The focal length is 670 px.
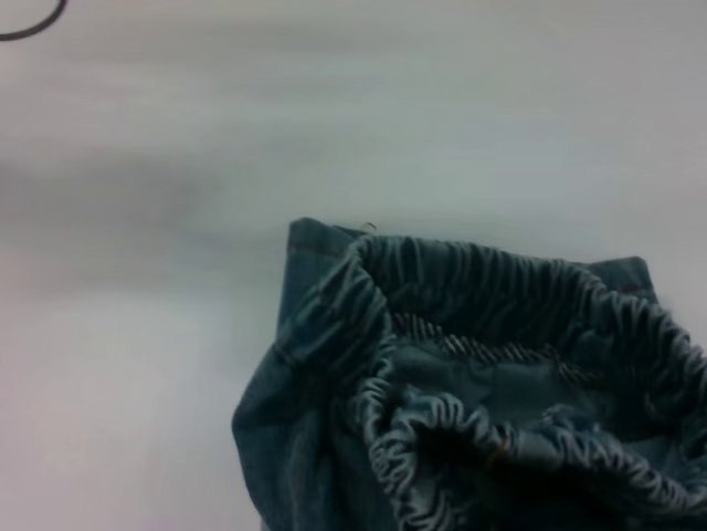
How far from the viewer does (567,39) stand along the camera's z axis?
465 millimetres

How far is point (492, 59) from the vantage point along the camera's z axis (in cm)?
45.0

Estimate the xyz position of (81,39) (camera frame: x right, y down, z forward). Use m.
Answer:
(-0.192, -0.157, 0.465)

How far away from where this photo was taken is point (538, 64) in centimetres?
44.5

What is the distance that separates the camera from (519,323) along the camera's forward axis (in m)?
0.258

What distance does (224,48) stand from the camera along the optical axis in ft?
1.505

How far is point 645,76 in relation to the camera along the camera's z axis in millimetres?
436

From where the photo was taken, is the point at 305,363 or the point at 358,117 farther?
the point at 358,117

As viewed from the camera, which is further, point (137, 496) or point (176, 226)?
point (176, 226)

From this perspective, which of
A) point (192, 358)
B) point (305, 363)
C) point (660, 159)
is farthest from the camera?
point (660, 159)

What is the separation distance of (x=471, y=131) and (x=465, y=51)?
8.4 centimetres

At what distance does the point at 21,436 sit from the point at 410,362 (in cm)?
16.7

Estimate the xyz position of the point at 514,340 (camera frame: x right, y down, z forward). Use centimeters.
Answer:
(6.0, 2.9, 26.2)

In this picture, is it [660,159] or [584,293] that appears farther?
[660,159]

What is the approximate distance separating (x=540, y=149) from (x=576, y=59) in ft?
0.324

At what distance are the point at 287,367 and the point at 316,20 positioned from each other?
1.085 feet

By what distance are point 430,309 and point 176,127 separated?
8.95 inches

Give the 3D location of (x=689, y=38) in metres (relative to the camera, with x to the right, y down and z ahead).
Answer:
(0.227, -0.158, 0.465)

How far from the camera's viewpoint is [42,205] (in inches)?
14.39

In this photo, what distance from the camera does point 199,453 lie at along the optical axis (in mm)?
281

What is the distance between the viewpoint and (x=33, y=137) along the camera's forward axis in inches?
15.77

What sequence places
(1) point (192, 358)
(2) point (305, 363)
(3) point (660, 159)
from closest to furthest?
(2) point (305, 363) → (1) point (192, 358) → (3) point (660, 159)

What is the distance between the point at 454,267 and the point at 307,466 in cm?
8.7
